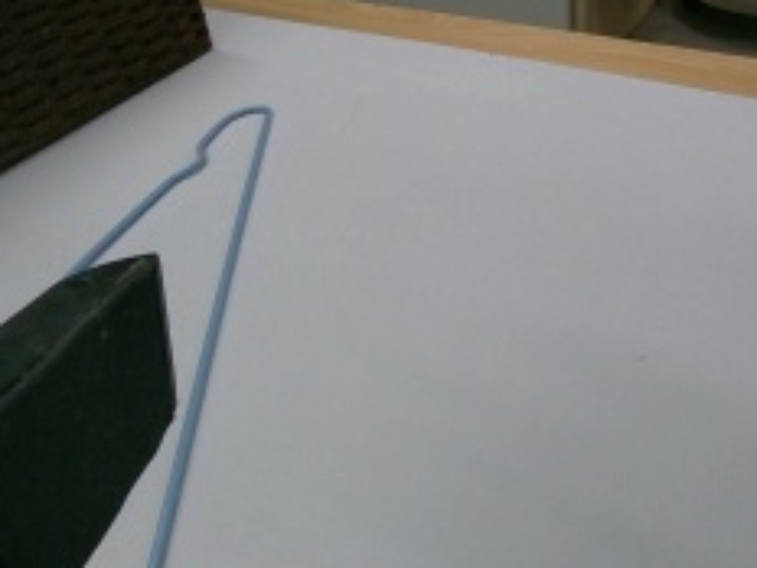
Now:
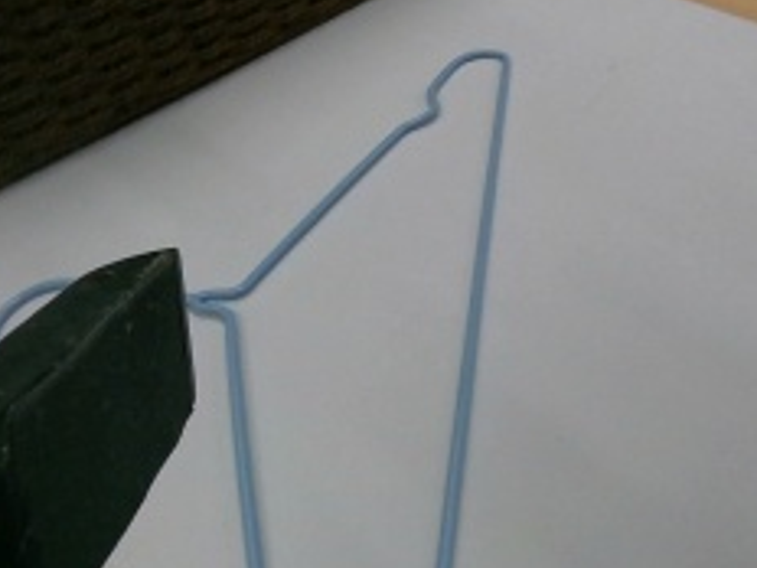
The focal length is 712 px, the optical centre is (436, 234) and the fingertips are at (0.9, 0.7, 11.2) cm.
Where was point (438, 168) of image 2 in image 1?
[201, 206]
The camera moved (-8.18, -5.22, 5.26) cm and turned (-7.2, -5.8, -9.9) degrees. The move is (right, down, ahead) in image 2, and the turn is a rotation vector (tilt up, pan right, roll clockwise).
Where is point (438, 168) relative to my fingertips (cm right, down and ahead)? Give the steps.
Same point in image 1: (201, 206)
Lens distortion: small
Without the rotation = (201, 206) rotated by (7.2, 5.8, 9.9) degrees = (291, 84)
Shift in x = 291 − 438 = -147 px
Pixels from centre = 291 − 436 = -145 px
Depth = (focal length × move right − pixels from centre × move ahead) ÷ shift = (712 × (-8.18) − (-145) × 5.26) ÷ (-147) = (-5824.16 − (-762.7)) ÷ (-147) = -5061.46 ÷ (-147) = 34.4 cm
Right of the camera = (x − centre x) × depth ÷ focal length = (438 − 436) × 34.4 ÷ 712 = 0.1 cm
Down from the camera = (y − centre y) × depth ÷ focal length = (168 − 234) × 34.4 ÷ 712 = -3.2 cm
From the fingertips = (right, down, depth) − fingertips = (0.1, -3.2, 34.4) − (0.9, 0.7, 11.2) = (-0.8, -3.9, 23.2) cm
Is that point where the fingertips would close? no
